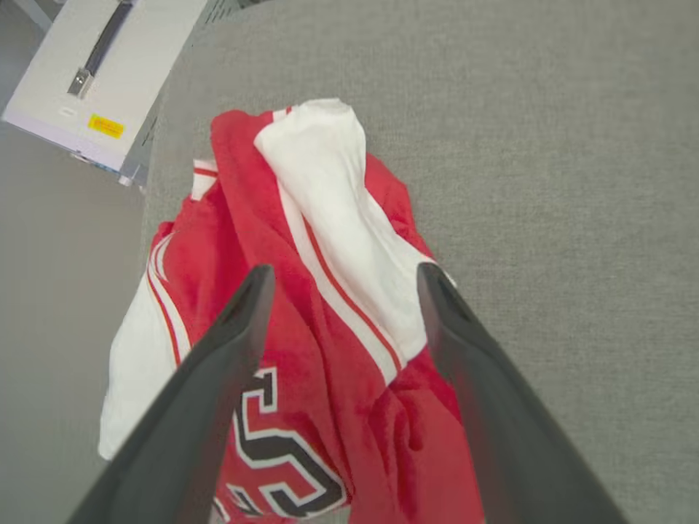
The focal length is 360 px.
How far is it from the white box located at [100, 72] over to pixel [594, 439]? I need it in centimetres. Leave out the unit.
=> 59.4
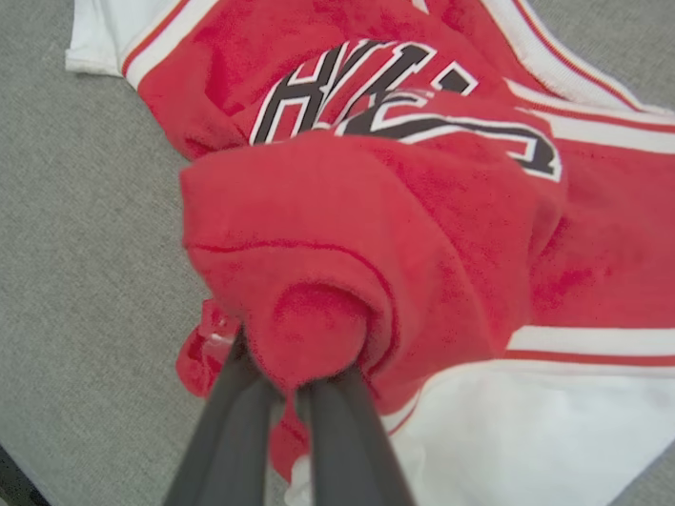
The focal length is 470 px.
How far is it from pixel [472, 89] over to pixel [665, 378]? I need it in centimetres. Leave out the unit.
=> 12.1
